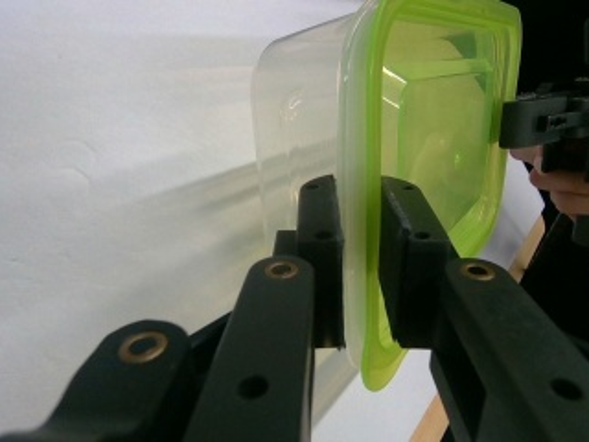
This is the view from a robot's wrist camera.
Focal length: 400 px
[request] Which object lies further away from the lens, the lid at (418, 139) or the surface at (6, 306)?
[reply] the lid at (418, 139)
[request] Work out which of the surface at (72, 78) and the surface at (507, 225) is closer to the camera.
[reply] the surface at (72, 78)
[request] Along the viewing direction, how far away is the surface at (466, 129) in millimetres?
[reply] 191 mm
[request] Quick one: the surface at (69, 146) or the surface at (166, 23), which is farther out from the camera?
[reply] the surface at (166, 23)
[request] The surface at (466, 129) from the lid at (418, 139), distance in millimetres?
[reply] 30 mm
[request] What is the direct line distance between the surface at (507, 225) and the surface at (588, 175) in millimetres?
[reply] 167 mm
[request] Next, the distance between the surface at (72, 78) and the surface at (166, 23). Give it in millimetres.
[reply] 61 mm
